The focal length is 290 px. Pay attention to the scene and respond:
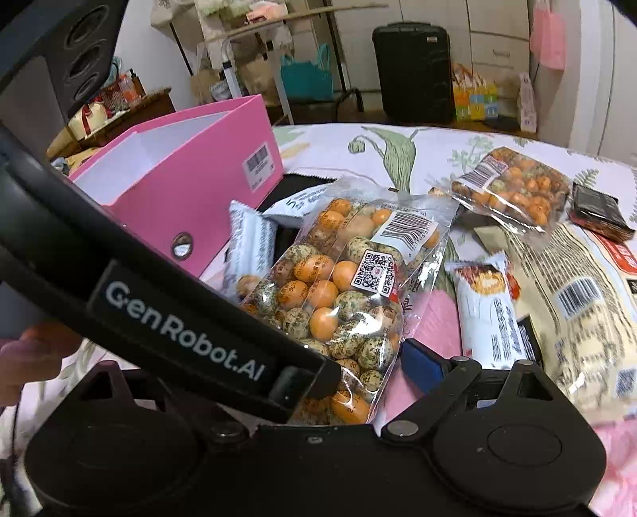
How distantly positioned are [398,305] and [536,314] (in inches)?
3.49

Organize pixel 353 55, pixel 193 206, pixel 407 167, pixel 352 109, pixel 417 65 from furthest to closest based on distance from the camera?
pixel 352 109 > pixel 353 55 > pixel 417 65 > pixel 407 167 > pixel 193 206

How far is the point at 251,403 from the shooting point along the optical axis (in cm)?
6.3

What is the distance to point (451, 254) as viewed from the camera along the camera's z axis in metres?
0.21

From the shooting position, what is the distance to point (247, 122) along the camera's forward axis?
264 mm

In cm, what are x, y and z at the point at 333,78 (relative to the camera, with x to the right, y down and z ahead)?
(10.9, -106.7, 135.1)

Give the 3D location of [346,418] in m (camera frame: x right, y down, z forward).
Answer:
(0.014, 0.060, 0.115)

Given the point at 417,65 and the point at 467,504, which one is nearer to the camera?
the point at 467,504

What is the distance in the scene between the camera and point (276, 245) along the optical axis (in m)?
0.23

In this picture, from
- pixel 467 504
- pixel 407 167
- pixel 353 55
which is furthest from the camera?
pixel 353 55

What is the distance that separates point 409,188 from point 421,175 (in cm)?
3.0

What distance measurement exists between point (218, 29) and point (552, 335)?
158.0cm

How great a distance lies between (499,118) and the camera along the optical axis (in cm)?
121.3

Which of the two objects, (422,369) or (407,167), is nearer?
(422,369)

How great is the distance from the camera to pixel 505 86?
1.10m

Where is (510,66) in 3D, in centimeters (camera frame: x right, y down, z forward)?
(103.5, -110.5, 100.6)

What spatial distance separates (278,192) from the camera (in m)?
0.29

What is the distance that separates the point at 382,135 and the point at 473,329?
1.032 ft

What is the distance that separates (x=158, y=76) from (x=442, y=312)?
1949mm

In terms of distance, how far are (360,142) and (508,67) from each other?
1.49m

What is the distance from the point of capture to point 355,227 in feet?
0.51

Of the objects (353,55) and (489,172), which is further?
(353,55)

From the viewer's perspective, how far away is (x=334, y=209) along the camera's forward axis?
18.0cm
